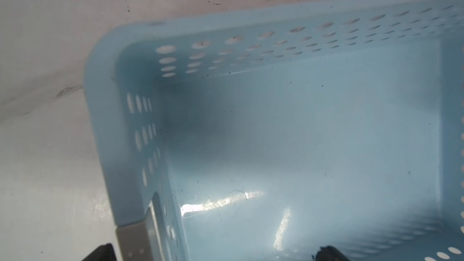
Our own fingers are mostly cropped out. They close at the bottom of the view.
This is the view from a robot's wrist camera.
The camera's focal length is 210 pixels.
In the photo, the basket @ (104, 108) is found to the left of the gripper.
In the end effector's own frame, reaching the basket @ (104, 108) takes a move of 3.9 cm left, 6.4 cm up and 0.6 cm forward.
